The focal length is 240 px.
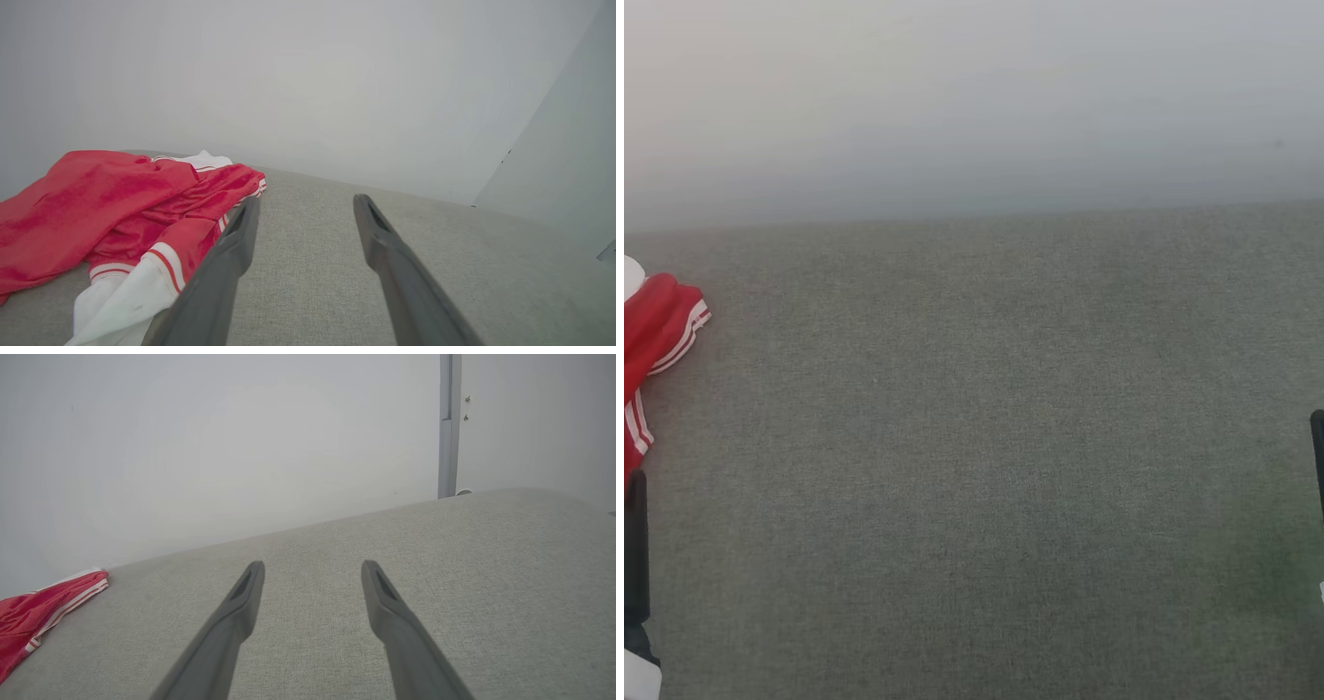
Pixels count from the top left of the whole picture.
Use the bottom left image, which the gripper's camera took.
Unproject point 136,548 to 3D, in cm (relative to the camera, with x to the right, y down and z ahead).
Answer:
(-48.6, 6.5, 66.8)

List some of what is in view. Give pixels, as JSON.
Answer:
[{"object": "garment", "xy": [28, 613]}]

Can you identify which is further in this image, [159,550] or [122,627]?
[159,550]

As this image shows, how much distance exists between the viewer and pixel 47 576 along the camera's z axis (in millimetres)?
741

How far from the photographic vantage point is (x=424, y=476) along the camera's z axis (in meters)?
0.555

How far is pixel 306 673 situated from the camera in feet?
0.693

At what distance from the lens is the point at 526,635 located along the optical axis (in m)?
0.187

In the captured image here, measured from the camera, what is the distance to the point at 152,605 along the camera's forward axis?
348 millimetres

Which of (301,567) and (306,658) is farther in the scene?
(301,567)

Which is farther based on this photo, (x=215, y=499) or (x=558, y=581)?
(x=215, y=499)

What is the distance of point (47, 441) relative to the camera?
53.2 centimetres

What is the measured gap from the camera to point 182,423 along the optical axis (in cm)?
50.9

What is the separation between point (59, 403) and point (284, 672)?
2.356ft

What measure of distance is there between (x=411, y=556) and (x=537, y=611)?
12.7 cm

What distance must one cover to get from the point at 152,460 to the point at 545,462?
0.967m

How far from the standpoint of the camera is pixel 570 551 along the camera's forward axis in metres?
0.249

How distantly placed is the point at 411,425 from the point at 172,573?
1.832 feet

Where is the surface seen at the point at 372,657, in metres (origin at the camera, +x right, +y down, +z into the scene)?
(0.057, 0.116, 0.206)
